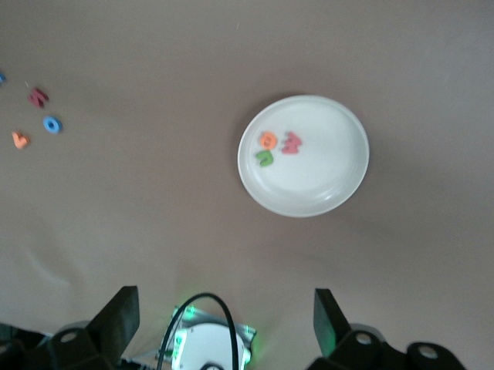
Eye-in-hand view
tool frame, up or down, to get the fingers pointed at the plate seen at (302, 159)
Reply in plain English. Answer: Move the gripper up.
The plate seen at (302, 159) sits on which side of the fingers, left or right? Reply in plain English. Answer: Right, as far as I can tell.
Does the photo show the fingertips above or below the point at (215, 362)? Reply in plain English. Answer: In the photo, the fingertips are above the point at (215, 362).
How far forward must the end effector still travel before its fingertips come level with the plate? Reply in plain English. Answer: 0.323 metres.
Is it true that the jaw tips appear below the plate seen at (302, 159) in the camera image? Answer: Yes.
